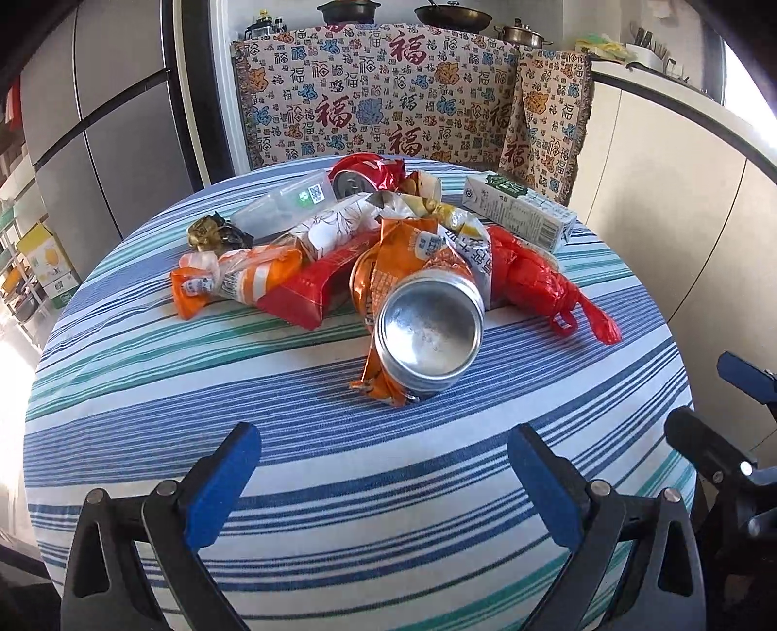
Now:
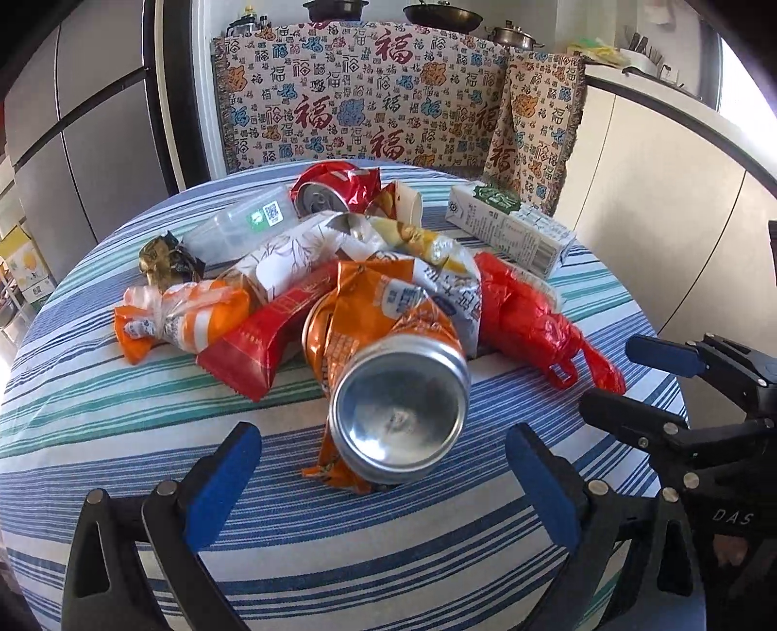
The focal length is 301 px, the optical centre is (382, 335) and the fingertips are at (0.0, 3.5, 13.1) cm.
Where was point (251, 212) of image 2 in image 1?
[299, 192]
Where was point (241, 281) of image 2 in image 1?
[294, 242]
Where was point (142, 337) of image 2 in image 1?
[198, 294]
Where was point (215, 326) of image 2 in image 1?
[273, 277]
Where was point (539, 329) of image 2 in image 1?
[541, 281]
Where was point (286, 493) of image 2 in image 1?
[332, 411]
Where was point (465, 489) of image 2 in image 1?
[485, 408]
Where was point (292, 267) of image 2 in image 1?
[337, 233]
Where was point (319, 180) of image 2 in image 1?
[352, 168]
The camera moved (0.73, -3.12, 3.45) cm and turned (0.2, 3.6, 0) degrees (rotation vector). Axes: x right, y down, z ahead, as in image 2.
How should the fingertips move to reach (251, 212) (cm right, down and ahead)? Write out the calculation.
Same point in image 1: (299, 192)
Lens distortion: too large to triangulate
Depth by eye ≈ 16.8 cm
Right of the camera ≈ -8.4 cm
Down from the camera ≈ -7.8 cm
Offset = (right, down, depth) - fingertips = (-8.4, -7.8, 16.8) - (0.0, 3.5, 13.1) = (-8.4, -11.3, 3.7) cm
Between the fingers? no
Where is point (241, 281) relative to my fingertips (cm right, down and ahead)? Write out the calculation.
Same point in image 1: (294, 242)
Lens distortion: small
With the camera's turn undone = (294, 242) rotated by (-0.2, -3.6, 0) degrees = (273, 241)
Parallax in y = 241 - 281 = -40 px
Pixels from centre = 241 - 335 = -94 px
Depth = (focal length · move down - pixels from centre · move ahead) / parallax = (301 · (-3.12) - (-94) · 3.45) / (-40) = (-939.12 - (-324.3)) / (-40) = -614.82 / (-40) = 15.4 cm
Right of the camera ≈ -8.0 cm
Down from the camera ≈ -3.0 cm
Offset = (right, down, depth) - fingertips = (-8.0, -3.0, 15.4) - (0.0, 3.5, 13.1) = (-8.0, -6.5, 2.3) cm
Between the fingers? no
